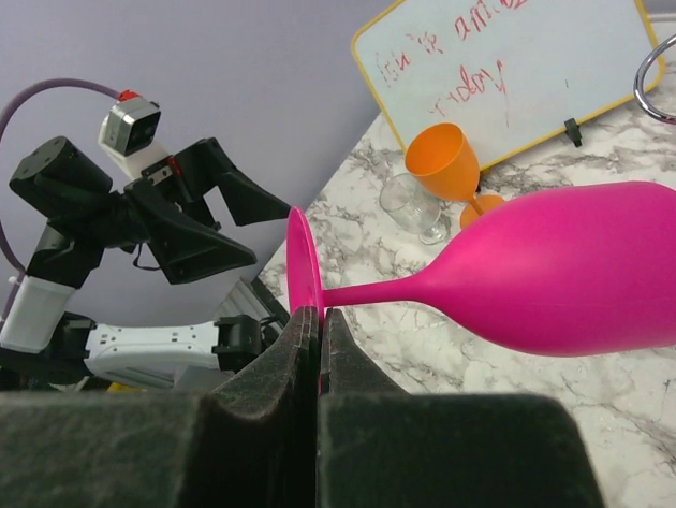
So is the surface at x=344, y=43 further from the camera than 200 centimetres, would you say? no
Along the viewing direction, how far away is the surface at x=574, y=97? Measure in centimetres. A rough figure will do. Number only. 57
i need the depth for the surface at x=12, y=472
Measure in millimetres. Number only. 30
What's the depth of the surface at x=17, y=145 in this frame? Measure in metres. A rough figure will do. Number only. 0.68
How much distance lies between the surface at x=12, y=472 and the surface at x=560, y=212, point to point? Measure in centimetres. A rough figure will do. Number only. 16
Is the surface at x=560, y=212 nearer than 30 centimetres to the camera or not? yes
